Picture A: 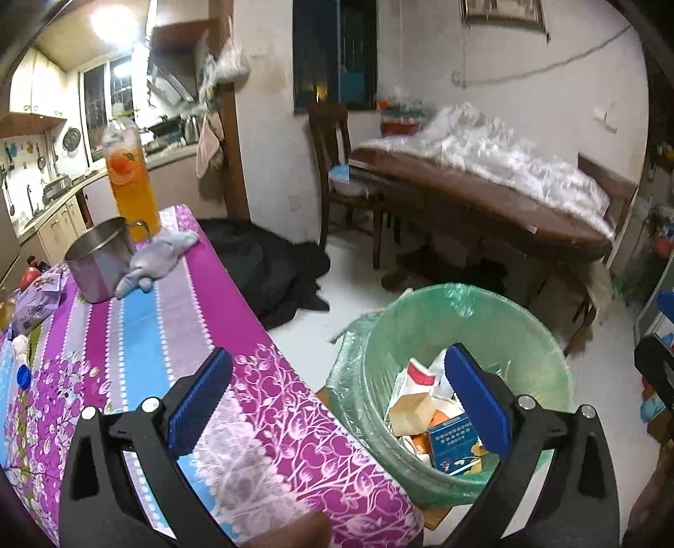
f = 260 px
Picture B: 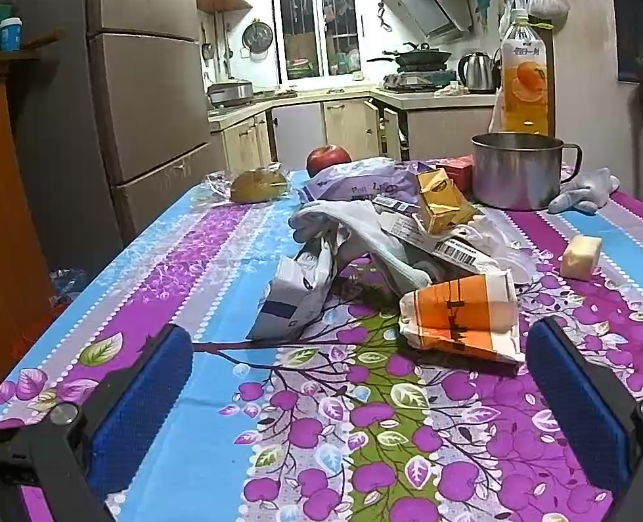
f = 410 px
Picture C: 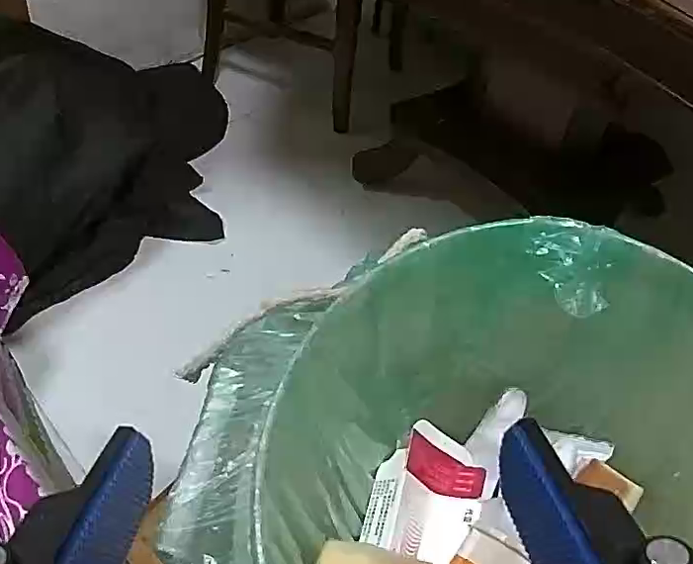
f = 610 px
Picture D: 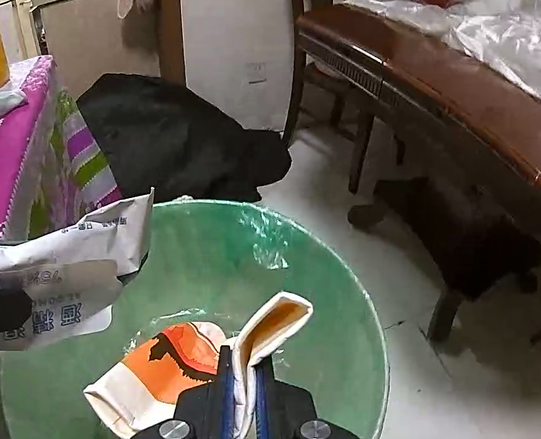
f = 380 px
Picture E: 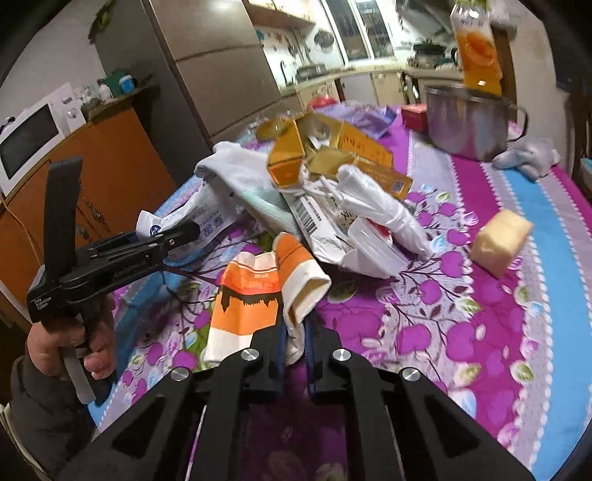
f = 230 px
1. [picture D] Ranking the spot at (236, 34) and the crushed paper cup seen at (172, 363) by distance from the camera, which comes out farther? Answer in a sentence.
Between the spot at (236, 34) and the crushed paper cup seen at (172, 363), the one lying at greater depth is the spot at (236, 34).
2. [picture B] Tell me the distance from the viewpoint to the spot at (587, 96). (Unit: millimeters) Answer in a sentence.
The z-distance from the camera to the spot at (587, 96) is 1301 mm.
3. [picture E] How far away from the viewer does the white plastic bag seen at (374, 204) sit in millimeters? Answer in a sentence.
The white plastic bag seen at (374, 204) lies at roughly 127 mm from the camera.
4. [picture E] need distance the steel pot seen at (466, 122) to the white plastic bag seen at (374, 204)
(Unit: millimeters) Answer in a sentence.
As the crow flies, the steel pot seen at (466, 122) to the white plastic bag seen at (374, 204) is 228 mm.
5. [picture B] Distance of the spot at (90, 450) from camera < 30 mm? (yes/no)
No.
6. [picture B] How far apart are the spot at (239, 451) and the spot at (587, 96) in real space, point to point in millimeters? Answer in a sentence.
The 3D distance between the spot at (239, 451) and the spot at (587, 96) comes to 1760 mm.
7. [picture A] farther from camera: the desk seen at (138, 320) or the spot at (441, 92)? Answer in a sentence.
Of the two, the desk seen at (138, 320) and the spot at (441, 92), the farther is the spot at (441, 92).
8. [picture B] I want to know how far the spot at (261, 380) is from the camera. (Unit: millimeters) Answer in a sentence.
The spot at (261, 380) has a depth from the camera of 283 mm.
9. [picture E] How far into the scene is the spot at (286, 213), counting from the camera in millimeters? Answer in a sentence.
Relative to the camera, the spot at (286, 213) sits at a depth of 167 mm.
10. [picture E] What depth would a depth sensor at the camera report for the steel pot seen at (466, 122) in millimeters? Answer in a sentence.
The camera is separated from the steel pot seen at (466, 122) by 192 mm.
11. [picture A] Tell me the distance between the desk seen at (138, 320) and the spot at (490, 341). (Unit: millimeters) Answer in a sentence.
In the real scene, the desk seen at (138, 320) and the spot at (490, 341) are separated by 483 mm, point to point.
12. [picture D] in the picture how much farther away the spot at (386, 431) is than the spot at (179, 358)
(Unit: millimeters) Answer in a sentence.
With the spot at (179, 358) set to zero depth, the spot at (386, 431) sits at 689 mm.
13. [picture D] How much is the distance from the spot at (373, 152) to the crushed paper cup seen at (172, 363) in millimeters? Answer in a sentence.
From the spot at (373, 152) to the crushed paper cup seen at (172, 363) it is 1732 mm.
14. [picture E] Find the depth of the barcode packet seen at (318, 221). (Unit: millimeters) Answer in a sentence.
Along the camera's viewing axis, the barcode packet seen at (318, 221) is 135 mm out.
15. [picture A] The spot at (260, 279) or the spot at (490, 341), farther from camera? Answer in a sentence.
Of the spot at (260, 279) and the spot at (490, 341), the more remote from the camera is the spot at (260, 279).
